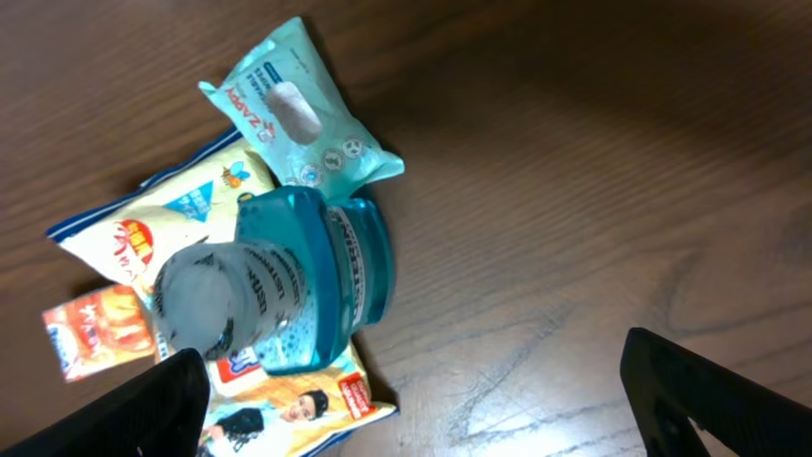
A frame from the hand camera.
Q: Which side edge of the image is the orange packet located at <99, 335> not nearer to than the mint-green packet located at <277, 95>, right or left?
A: right
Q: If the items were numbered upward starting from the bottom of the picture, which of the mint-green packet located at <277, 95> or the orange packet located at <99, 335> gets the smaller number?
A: the orange packet
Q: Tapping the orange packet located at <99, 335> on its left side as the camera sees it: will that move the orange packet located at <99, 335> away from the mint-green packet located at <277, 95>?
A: no
